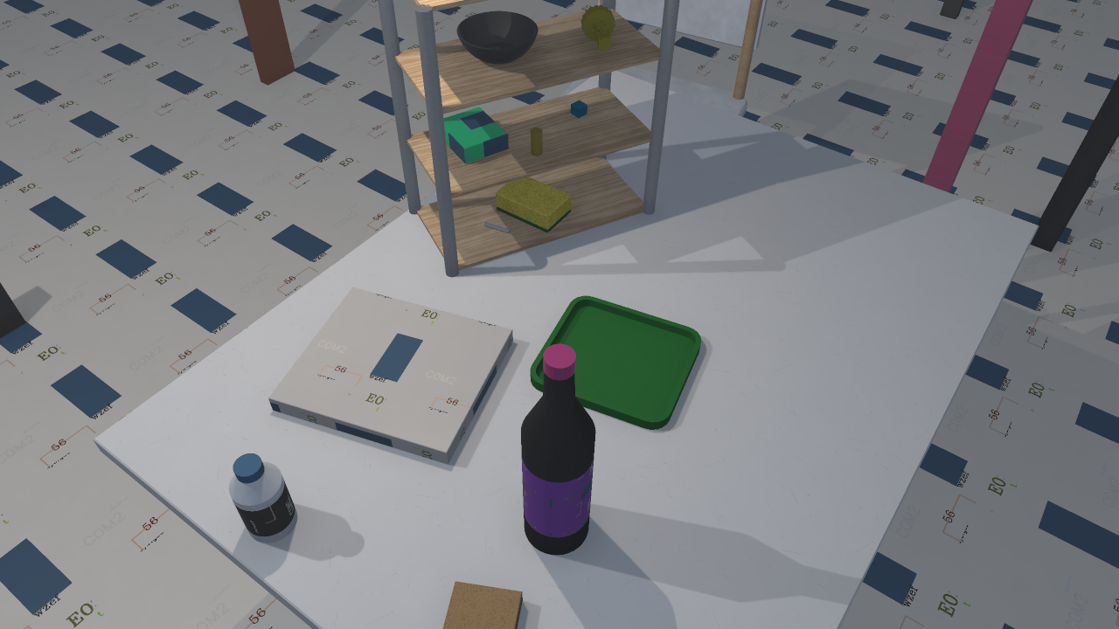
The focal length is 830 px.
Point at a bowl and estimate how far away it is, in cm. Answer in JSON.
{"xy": [497, 36], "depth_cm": 119.6}
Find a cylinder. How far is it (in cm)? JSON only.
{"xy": [536, 141], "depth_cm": 122.7}
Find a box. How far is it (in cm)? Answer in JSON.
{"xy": [474, 135], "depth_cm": 123.2}
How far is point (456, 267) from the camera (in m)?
1.261
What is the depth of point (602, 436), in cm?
106.5
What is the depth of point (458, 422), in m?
1.045
